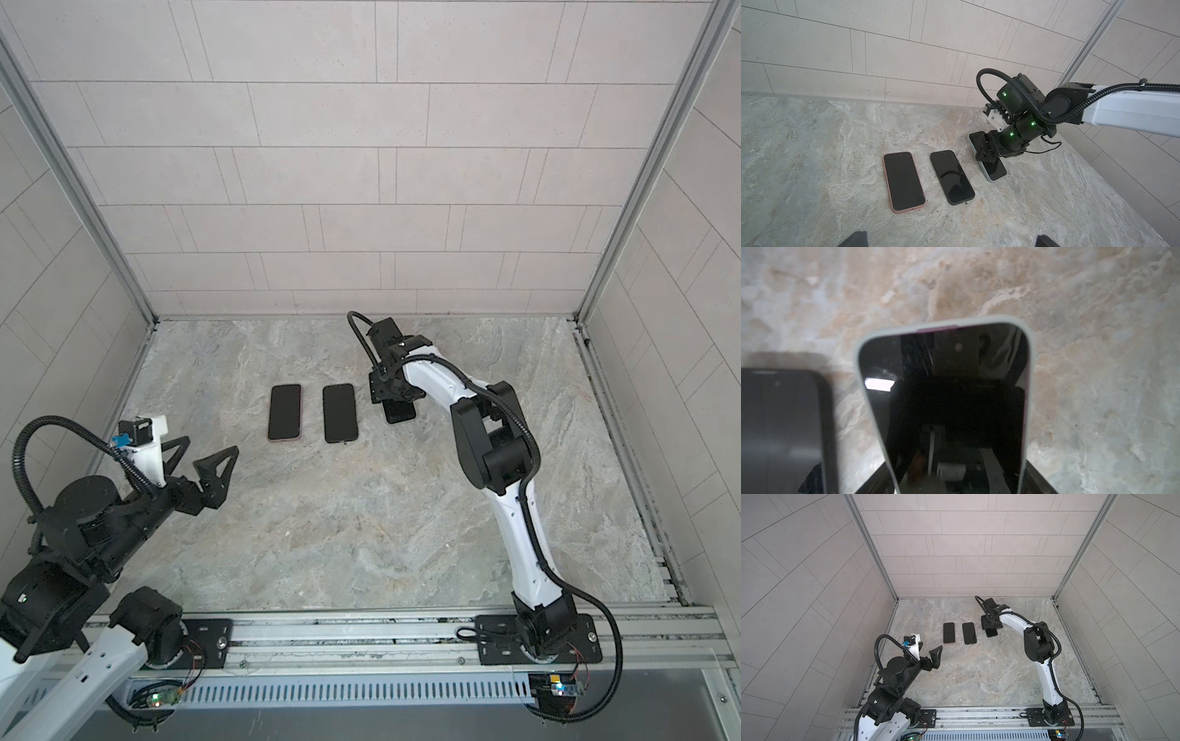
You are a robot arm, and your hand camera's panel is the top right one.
the black-cased phone at (952, 177) L-R distance from jaws:
0.2 in to the right
forward TCP travel left to the black-cased phone at (952, 177):
12.3 in
